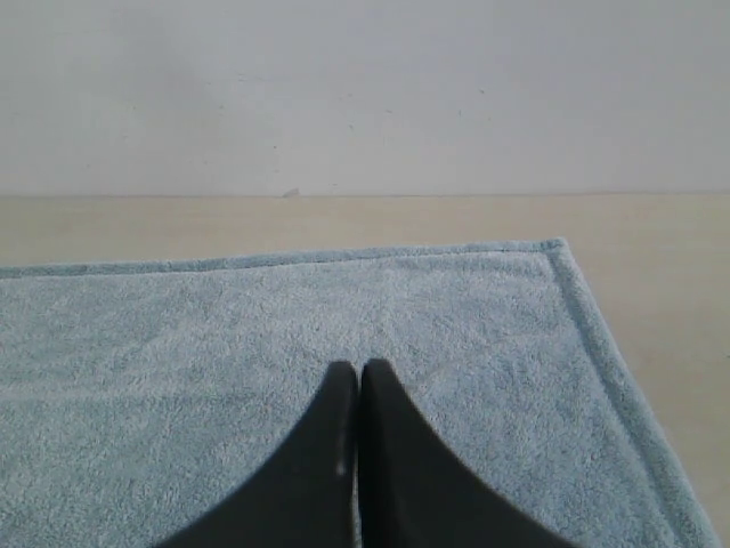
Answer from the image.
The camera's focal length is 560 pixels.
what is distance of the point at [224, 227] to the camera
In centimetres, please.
The depth is 64.5 cm.
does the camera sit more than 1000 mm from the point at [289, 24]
no
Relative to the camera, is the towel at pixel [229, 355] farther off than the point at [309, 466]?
yes
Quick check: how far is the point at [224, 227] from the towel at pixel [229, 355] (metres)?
Just about 0.241 m.
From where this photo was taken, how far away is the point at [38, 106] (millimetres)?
Estimated at 696 mm.
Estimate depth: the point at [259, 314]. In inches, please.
The point at [259, 314] sits about 19.0 in away.
